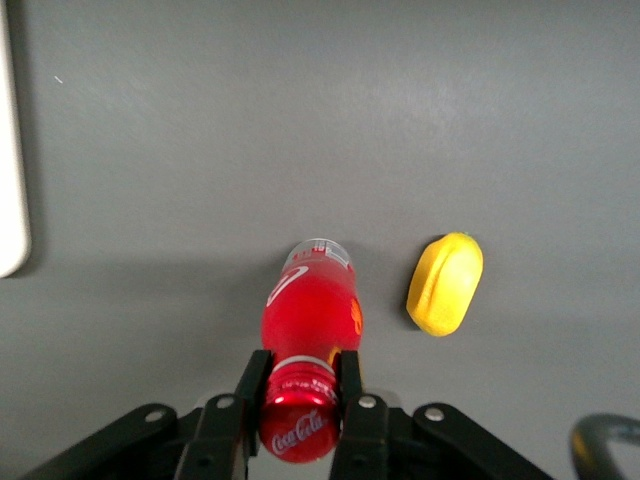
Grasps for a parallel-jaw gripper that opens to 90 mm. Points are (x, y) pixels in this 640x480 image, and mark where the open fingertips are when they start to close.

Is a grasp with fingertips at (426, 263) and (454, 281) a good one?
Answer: No

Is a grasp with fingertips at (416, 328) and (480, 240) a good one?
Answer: Yes

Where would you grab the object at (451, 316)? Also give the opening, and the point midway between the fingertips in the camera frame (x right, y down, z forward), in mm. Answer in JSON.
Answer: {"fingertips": [[405, 238], [466, 322]], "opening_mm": 90, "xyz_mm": [92, 34, 317]}

